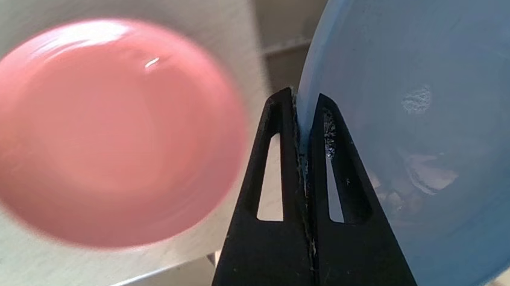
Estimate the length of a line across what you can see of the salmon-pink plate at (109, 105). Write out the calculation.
True size: about 18.1 cm
Edges: (109, 19), (109, 248)
Apparent size = 248 - 19 = 229 px
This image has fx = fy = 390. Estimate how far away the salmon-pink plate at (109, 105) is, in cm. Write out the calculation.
Distance = focal length * true size / apparent size = 390 * 18.1 / 229 = 30.8 cm
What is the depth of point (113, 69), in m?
0.298
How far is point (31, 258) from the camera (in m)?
0.345
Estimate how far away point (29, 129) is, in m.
0.296
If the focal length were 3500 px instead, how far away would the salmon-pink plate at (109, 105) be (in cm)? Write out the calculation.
Distance = focal length * true size / apparent size = 3500 * 18.1 / 229 = 276.6 cm
